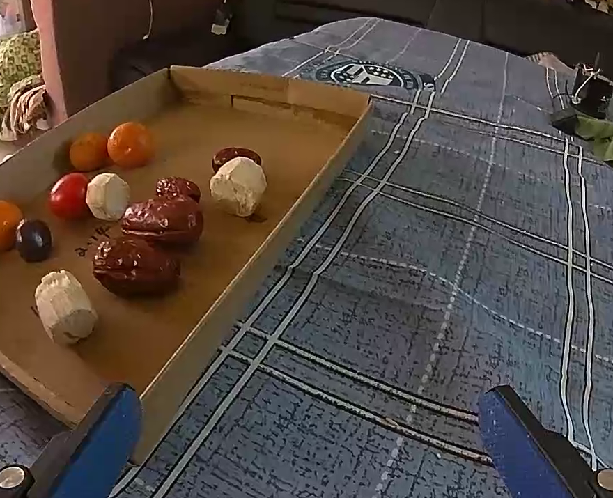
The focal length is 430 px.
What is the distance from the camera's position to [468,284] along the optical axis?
0.224m

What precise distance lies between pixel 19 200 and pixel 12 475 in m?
0.257

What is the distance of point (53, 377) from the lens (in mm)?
163

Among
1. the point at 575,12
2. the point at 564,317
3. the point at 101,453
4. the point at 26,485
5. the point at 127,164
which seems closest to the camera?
the point at 26,485

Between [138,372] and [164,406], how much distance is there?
0.119ft

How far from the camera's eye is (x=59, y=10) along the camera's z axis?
3.565 ft

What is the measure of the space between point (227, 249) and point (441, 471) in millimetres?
156

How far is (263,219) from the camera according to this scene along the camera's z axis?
9.96 inches

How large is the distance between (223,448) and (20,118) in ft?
6.344

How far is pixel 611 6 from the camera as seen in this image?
1.002 metres

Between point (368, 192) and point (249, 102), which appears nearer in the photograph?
point (368, 192)

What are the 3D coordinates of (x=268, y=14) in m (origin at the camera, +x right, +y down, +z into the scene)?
(-0.148, -0.919, 1.492)

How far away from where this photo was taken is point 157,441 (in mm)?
144

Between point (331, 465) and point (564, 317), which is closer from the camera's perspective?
point (331, 465)

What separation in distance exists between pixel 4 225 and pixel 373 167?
0.844 feet

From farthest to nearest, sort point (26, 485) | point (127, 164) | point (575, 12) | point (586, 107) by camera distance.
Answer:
1. point (575, 12)
2. point (586, 107)
3. point (127, 164)
4. point (26, 485)

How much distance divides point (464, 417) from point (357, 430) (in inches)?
1.84

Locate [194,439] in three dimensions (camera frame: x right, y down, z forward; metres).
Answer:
(-0.044, 0.074, 0.152)

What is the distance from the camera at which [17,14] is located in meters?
2.336

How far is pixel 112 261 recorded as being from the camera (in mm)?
191

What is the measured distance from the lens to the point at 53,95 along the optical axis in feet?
4.343

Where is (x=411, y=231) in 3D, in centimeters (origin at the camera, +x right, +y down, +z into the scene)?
(6.4, -1.1, 25.6)

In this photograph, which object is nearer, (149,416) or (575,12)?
(149,416)
